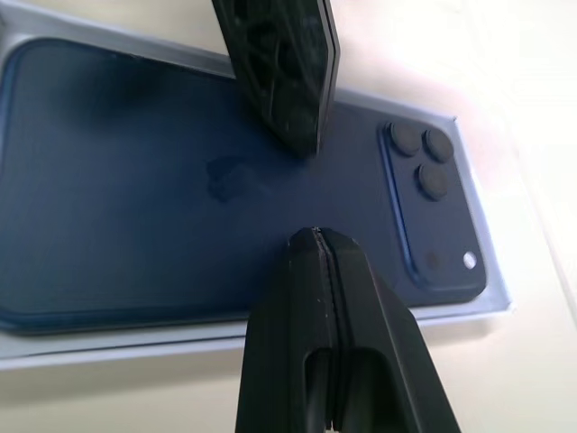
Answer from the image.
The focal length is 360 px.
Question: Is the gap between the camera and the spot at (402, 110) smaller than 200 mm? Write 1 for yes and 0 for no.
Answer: 1

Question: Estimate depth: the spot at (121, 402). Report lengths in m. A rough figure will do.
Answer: 0.09 m

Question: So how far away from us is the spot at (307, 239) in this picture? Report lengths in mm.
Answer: 86 mm

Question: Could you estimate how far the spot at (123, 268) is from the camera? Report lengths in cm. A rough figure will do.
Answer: 8 cm

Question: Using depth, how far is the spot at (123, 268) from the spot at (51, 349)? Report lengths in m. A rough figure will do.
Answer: 0.02 m

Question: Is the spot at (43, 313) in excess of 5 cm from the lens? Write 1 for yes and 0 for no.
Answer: 1

